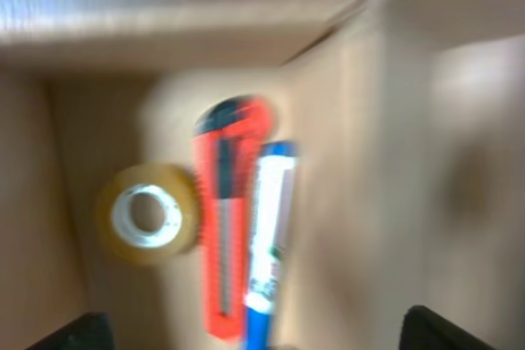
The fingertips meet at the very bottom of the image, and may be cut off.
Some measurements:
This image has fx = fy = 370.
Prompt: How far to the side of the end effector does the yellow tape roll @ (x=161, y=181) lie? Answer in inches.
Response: 2.3 in left

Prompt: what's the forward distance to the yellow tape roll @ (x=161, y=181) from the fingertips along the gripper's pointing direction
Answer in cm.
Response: 13.6 cm

